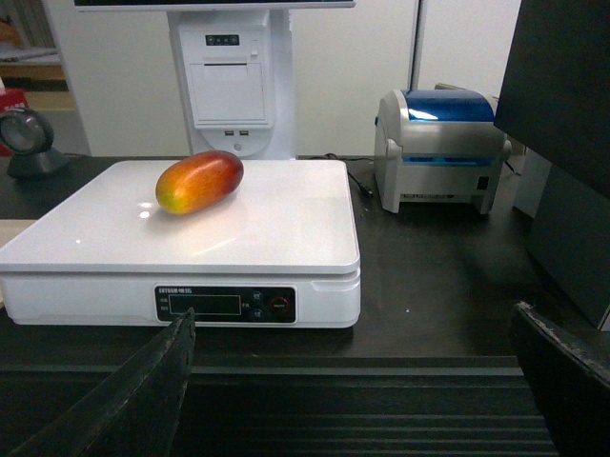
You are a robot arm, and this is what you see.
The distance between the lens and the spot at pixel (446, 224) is 598 millimeters.
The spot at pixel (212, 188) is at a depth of 421 millimeters.
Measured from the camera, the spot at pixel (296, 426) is 403 millimeters away.
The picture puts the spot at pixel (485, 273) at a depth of 494 millimeters.
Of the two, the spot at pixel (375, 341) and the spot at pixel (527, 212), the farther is the spot at pixel (527, 212).
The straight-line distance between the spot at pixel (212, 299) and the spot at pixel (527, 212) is 516 millimeters.
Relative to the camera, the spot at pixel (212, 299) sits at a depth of 367 millimeters.
